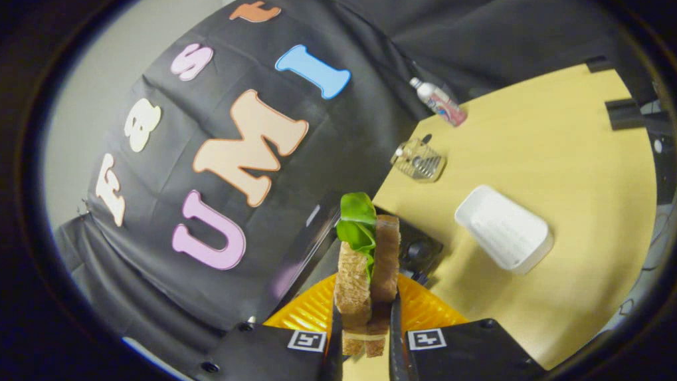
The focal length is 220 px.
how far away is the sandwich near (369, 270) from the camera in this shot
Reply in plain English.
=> The depth at the sandwich near (369, 270) is 107 mm.
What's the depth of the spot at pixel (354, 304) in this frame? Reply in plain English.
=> The camera is separated from the spot at pixel (354, 304) by 90 mm.
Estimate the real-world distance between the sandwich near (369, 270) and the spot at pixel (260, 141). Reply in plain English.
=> The real-world distance between the sandwich near (369, 270) and the spot at pixel (260, 141) is approximately 725 mm.
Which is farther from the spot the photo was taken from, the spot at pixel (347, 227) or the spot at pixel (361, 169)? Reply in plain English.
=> Of the spot at pixel (347, 227) and the spot at pixel (361, 169), the more remote from the camera is the spot at pixel (361, 169).
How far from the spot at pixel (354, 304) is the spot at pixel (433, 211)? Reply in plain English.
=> Measured in 3D, the distance from the spot at pixel (433, 211) to the spot at pixel (354, 304) is 380 mm.
